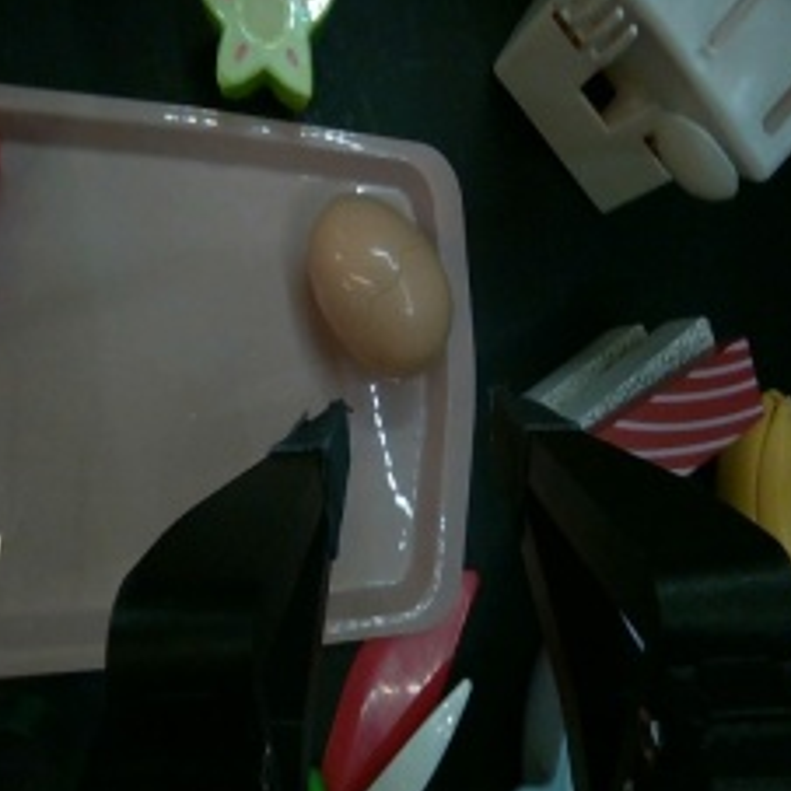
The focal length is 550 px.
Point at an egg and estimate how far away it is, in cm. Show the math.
Position in the image: (383, 278)
Edge pixels: (309, 287), (446, 287)
Size in pixels = 446 - 309 = 137 px
Actual size ≈ 4.7 cm
Distance = focal length × actual size / size in pixels = 550 × 4.7 / 137 = 18.9 cm
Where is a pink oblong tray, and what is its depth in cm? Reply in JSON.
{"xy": [155, 334], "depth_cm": 19.4}
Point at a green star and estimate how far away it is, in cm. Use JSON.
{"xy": [267, 15], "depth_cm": 18.5}
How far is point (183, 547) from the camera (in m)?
0.08
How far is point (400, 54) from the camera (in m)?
0.23
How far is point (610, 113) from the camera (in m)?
0.21
